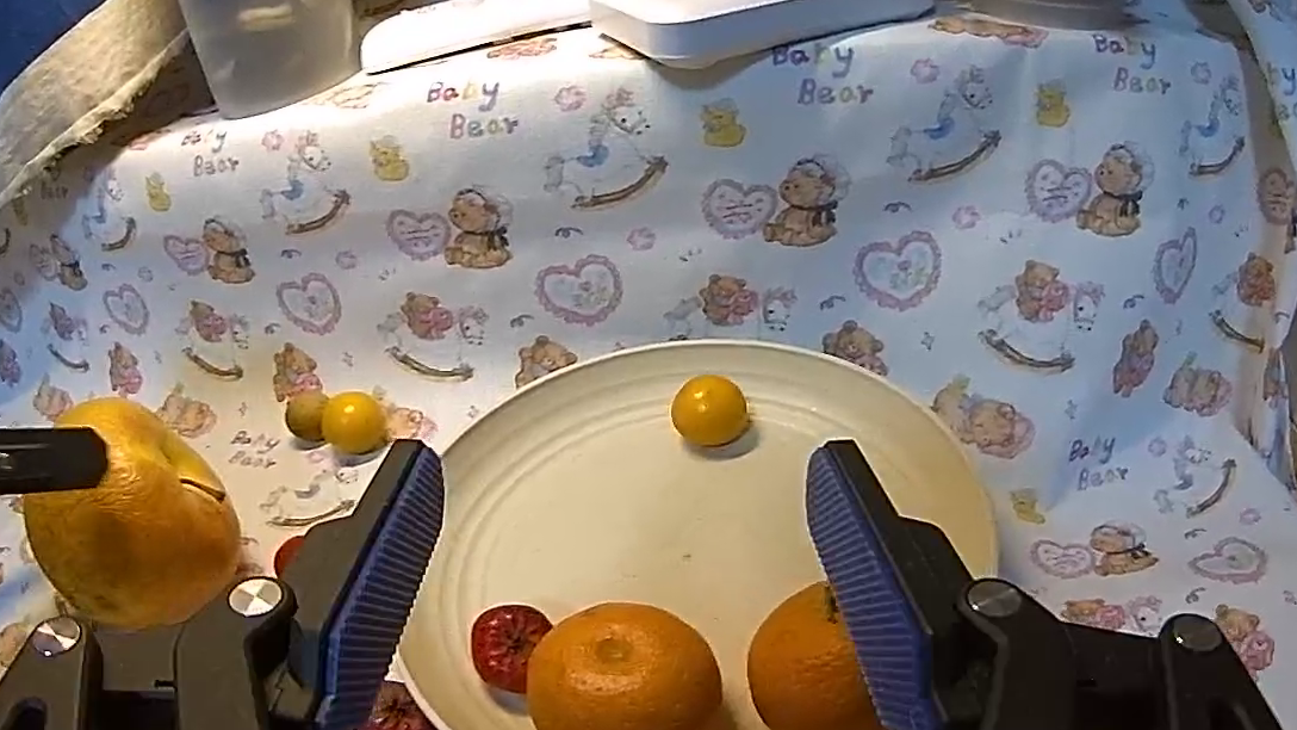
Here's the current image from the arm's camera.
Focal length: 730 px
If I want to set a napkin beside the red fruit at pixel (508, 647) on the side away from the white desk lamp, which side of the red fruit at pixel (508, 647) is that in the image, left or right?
left
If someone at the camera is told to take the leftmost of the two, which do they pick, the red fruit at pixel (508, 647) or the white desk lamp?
the red fruit
